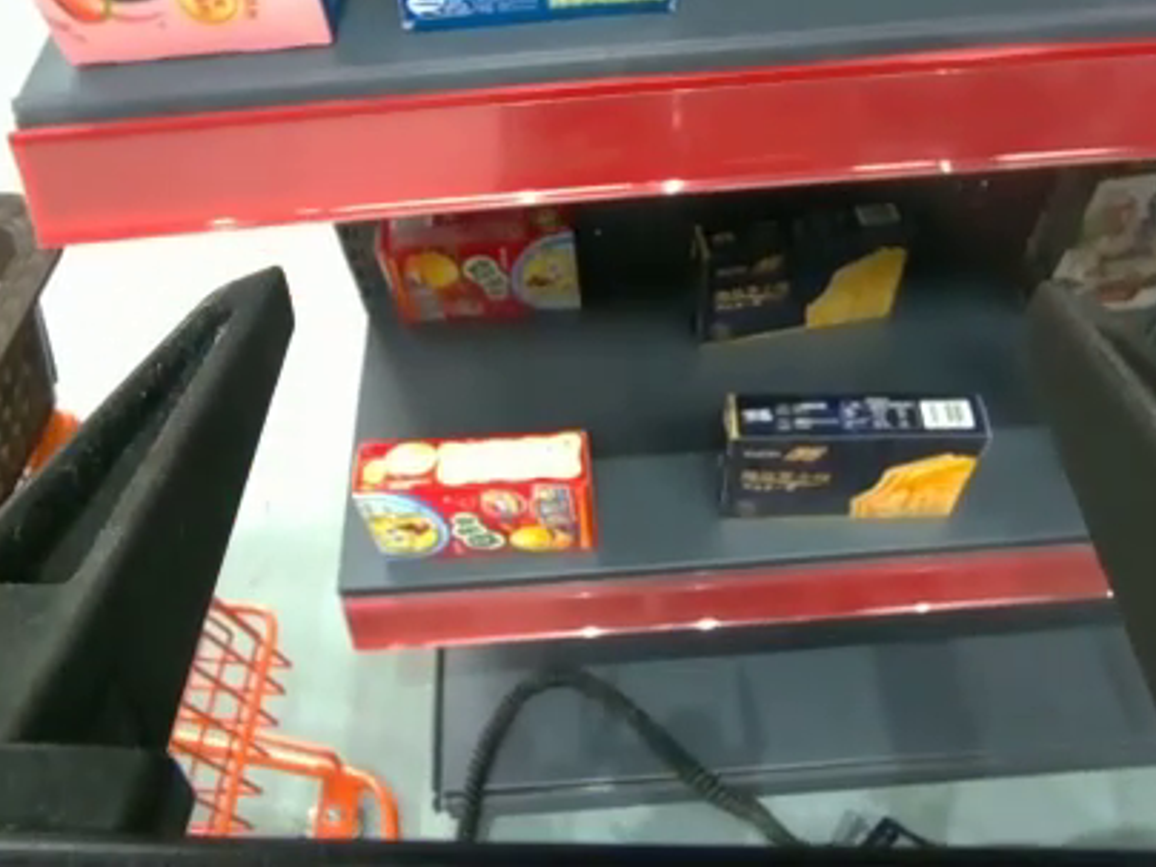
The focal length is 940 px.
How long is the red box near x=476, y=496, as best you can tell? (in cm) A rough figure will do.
Approximately 17 cm.
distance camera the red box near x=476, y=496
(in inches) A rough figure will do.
Somewhere near 26 in.
